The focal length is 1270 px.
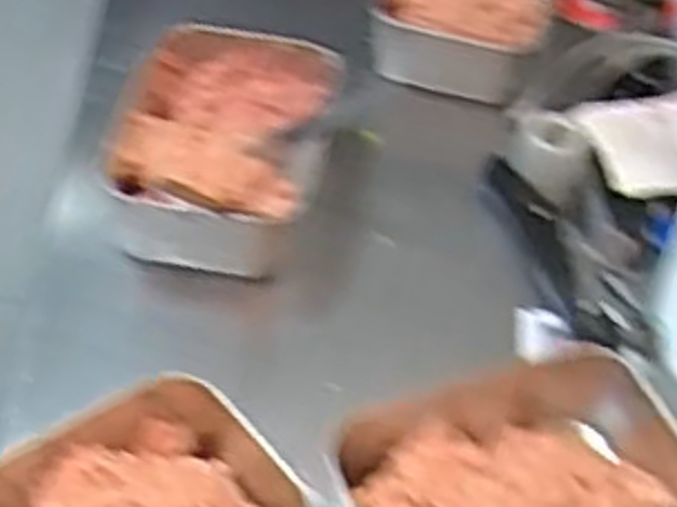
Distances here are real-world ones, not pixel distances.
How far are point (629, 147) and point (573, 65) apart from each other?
161mm

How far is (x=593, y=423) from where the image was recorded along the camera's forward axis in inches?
28.70

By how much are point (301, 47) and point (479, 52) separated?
142mm

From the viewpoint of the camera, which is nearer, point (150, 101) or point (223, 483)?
point (223, 483)

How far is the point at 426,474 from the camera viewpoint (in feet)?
2.187

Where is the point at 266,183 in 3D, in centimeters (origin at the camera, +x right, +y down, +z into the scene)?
(-4.6, -4.5, 81.8)

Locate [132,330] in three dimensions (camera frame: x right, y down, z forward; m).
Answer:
(-0.289, 0.107, 1.813)

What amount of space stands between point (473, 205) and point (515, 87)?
12.2 cm

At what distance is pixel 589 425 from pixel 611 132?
0.242 m

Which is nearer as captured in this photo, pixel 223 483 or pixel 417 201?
pixel 223 483

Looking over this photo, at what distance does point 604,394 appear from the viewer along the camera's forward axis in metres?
0.722

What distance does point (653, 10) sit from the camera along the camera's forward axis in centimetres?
102.1

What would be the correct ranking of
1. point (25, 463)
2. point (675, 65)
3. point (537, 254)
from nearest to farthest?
1. point (25, 463)
2. point (537, 254)
3. point (675, 65)

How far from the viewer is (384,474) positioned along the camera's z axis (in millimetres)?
671

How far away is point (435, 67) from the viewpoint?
0.952 metres

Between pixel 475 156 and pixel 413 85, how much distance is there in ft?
0.243

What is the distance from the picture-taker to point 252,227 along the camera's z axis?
2.520 ft

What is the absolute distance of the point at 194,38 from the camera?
0.898 meters

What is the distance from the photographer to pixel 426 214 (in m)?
0.880

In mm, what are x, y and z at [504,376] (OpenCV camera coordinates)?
(91, 67, 695)

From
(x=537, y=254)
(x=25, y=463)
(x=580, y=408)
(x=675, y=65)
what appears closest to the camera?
(x=25, y=463)

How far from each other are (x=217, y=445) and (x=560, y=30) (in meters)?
0.517

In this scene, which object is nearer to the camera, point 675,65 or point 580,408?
point 580,408
